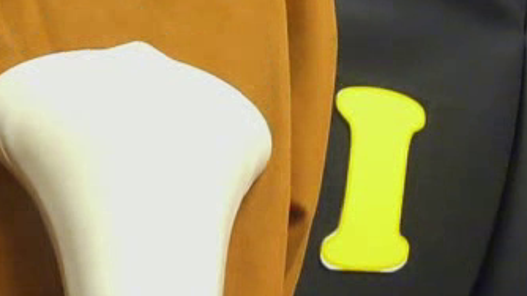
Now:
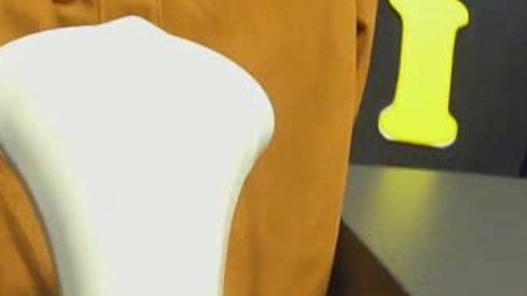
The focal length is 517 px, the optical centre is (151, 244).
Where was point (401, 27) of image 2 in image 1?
[350, 138]
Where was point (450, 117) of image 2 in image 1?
[401, 237]
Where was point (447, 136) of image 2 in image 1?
[397, 259]
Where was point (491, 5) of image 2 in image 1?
[449, 102]
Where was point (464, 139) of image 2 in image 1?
[415, 261]
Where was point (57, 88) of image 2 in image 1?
moved
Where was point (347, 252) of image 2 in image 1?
out of view
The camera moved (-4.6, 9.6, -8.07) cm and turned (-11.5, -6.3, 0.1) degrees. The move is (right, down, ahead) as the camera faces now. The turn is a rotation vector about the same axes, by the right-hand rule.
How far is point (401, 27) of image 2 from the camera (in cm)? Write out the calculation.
Match in image 1: (350, 138)
Lens distortion: too large to triangulate
Estimated depth ≈ 68.9 cm
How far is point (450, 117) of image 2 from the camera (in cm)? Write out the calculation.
Match in image 1: (401, 237)
Lens distortion: too large to triangulate
Estimated depth ≈ 77.3 cm
